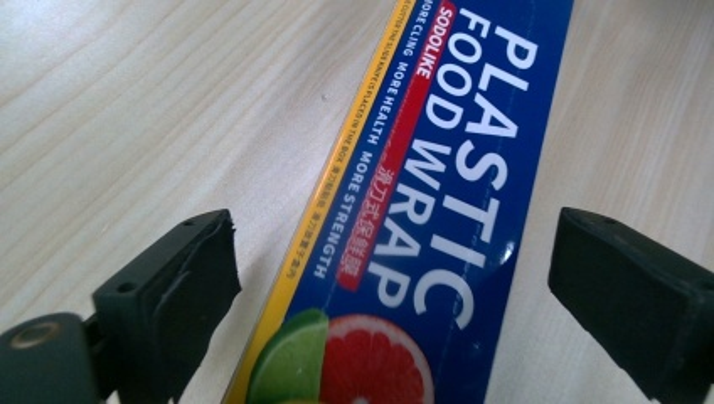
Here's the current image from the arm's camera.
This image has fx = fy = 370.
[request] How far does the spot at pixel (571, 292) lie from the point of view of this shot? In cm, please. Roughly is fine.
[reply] 9cm.
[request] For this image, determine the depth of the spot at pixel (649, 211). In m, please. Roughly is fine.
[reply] 0.16m.
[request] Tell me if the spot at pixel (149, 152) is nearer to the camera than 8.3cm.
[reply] No.
